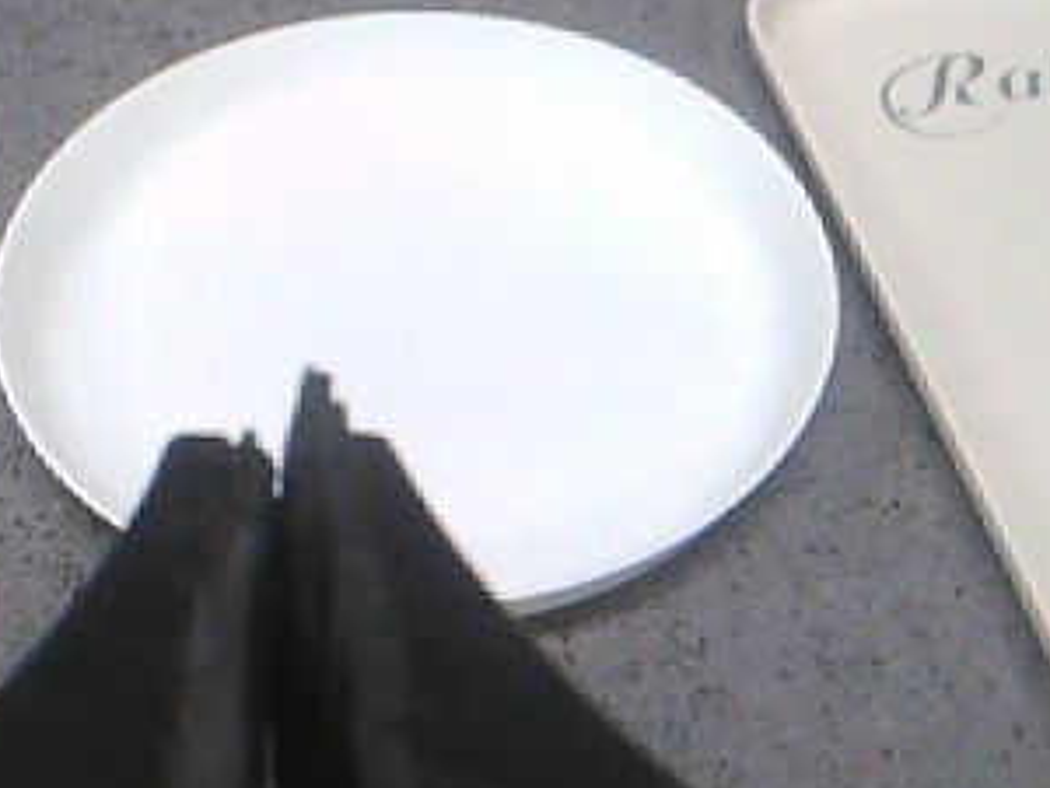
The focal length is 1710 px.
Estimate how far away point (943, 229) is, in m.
0.40
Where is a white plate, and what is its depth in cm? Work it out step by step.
Pixel: (551, 271)
Edges: (18, 209), (823, 379)
Size in the image = sqrt((823 - 18)**2 + (379 - 209)**2) = 823 px
Physical size ~ 18.4 cm
Distance from the camera = focal length * physical size / size in the image = 1710 * 18.4 / 823 = 38.2 cm
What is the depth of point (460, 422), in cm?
37.2
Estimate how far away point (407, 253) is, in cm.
41.4
